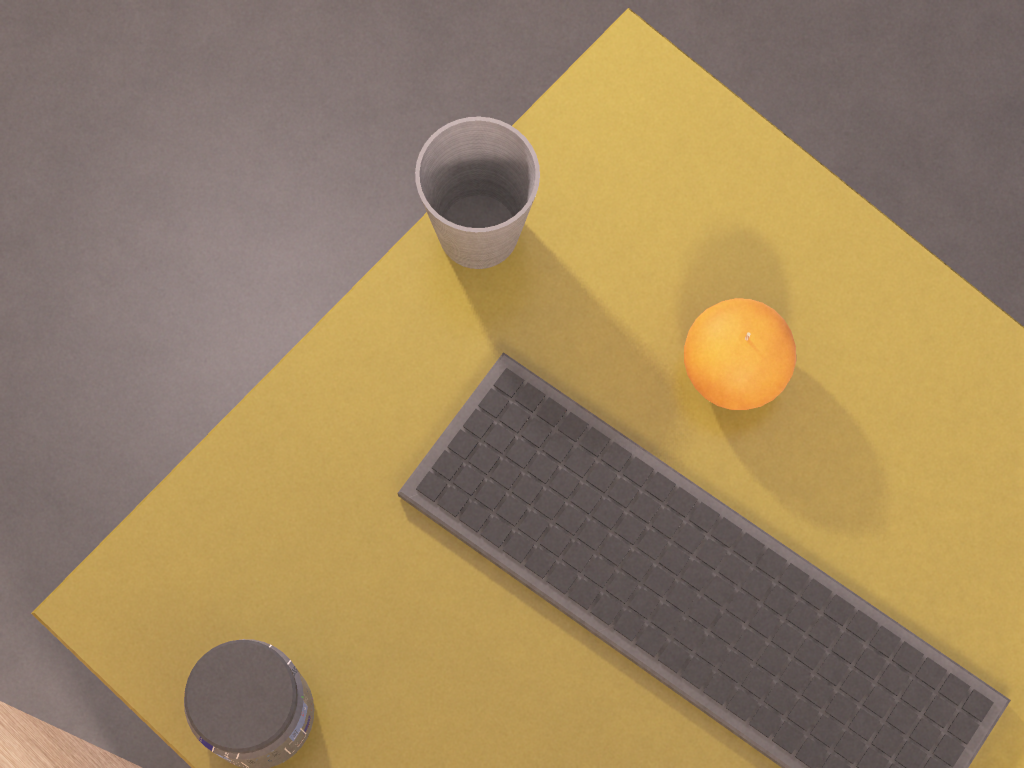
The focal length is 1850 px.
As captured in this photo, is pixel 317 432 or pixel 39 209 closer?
pixel 317 432

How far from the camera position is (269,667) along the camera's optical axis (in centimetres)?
119.5

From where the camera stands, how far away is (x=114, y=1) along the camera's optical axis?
2.31 metres

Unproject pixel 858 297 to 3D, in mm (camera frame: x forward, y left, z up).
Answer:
(1381, -259, 65)

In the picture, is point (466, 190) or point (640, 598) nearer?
point (640, 598)

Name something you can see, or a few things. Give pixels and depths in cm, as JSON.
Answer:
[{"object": "cup", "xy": [477, 188], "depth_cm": 138.7}]

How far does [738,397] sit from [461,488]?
207mm

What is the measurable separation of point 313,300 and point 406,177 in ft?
0.63

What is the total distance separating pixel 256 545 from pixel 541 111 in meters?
0.40

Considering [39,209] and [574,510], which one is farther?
[39,209]

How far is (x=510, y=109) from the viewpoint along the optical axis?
7.470 ft

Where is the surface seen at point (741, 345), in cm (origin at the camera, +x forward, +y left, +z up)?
(129.2, -16.0, 2.7)

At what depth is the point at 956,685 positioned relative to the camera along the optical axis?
128.3cm

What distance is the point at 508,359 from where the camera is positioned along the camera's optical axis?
53.13 inches

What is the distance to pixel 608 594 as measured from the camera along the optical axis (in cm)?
130.1

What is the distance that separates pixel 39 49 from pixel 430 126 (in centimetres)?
49.6

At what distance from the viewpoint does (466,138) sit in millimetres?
1319

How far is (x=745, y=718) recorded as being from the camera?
50.20 inches
